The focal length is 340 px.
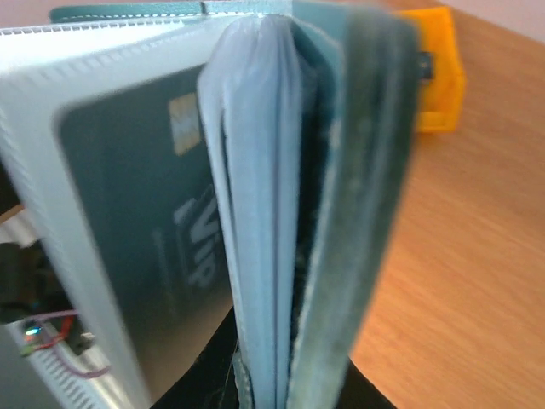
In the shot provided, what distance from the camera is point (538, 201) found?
1.479ft

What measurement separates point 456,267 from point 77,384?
541 mm

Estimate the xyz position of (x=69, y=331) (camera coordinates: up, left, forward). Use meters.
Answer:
(-0.189, 0.292, 0.482)

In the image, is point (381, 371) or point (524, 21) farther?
point (524, 21)

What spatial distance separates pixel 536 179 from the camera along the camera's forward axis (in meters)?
0.461

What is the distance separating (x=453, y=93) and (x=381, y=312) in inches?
12.05

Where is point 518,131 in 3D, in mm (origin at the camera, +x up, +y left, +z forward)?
(103, -365, 487)

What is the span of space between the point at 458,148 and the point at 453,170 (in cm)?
3.8

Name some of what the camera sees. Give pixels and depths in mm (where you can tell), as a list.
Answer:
- bin (437, 77): 497 mm
- dark card (154, 231)
- holder (256, 214)

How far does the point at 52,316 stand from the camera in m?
0.477

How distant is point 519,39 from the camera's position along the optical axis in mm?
536

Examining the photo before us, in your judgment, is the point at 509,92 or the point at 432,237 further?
the point at 509,92

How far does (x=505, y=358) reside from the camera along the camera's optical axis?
398 millimetres

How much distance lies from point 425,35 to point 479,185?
0.801 feet

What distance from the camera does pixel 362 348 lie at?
0.425 m

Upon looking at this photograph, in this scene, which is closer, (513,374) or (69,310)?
(513,374)

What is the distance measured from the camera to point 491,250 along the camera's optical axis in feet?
1.443

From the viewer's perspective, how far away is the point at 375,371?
1.360ft
